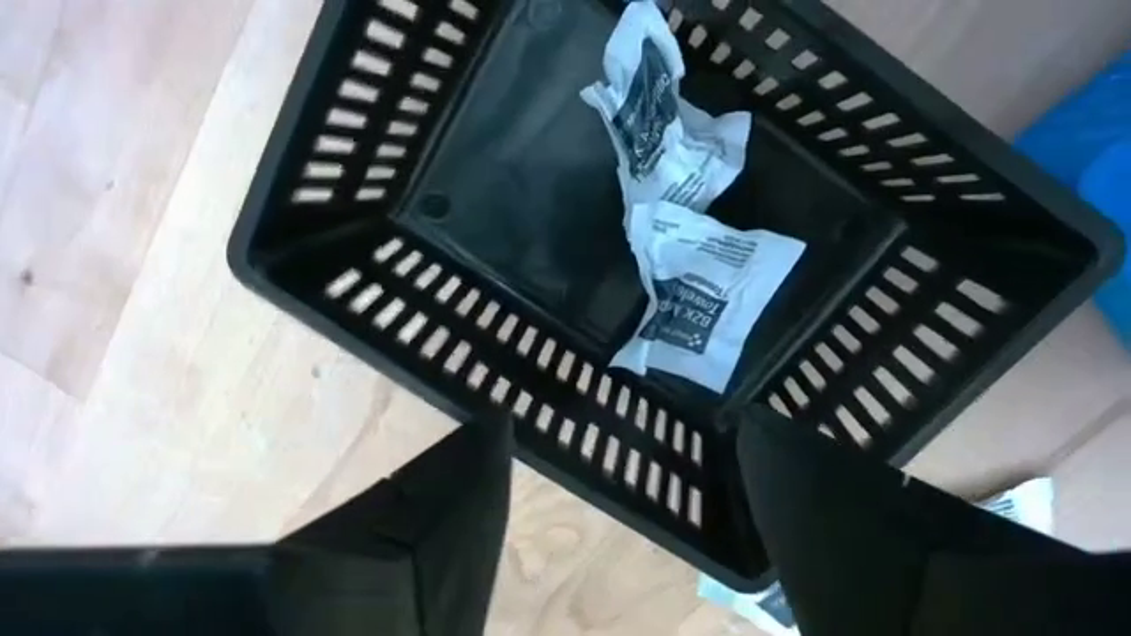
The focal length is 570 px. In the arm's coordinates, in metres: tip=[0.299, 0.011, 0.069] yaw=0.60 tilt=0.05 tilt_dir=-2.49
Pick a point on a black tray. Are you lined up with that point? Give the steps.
Black tray: pixel (354, 290)
Spot straight below the gripper: (616, 305)
Offset right in the image ≈ -0.066 m
Offset up in the image ≈ 0.015 m
Image right, in the arm's axes = (cos(yaw), sin(yaw)) = (cos(0.60), sin(0.60)) = (0.825, 0.565)
Image up, in the arm's axes = (-sin(yaw), cos(yaw)) = (-0.565, 0.825)
Move = offset right · image right + offset up · image up = -0.066 · (0.825, 0.565) + 0.015 · (-0.565, 0.825) = (-0.063, -0.025) m
New position = tip + move = (0.299, 0.011) + (-0.063, -0.025) = (0.236, -0.014) m
Length of the move = √((-0.063)² + (-0.025)²) = 0.068 m
Lined up (within 0.02 m)? 0.068 ≥ 0.02, so no
